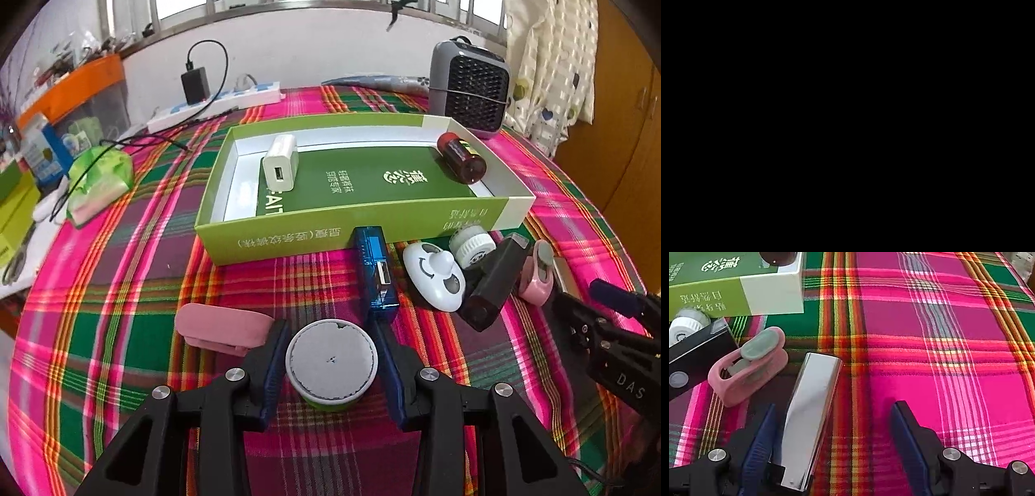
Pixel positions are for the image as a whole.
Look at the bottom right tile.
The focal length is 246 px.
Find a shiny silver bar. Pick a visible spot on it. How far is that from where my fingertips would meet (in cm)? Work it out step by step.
Where the fingertips would meet: pixel (833, 412), depth ≈ 12.9 cm
Shiny silver bar: pixel (812, 417), depth ≈ 11.5 cm
Forward = object depth − fingertip depth = 11.5 − 12.9 = -1.4 cm
Right of the fingertips ≈ -1.1 cm
Down from the fingertips ≈ -0.2 cm
Straight-line distance = √(forward² + right² + down²) = √((-1.4)² + (-1.1)² + (-0.2)²) = 1.8 cm
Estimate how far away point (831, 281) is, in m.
0.190
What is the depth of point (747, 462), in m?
0.075
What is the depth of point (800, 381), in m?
0.126
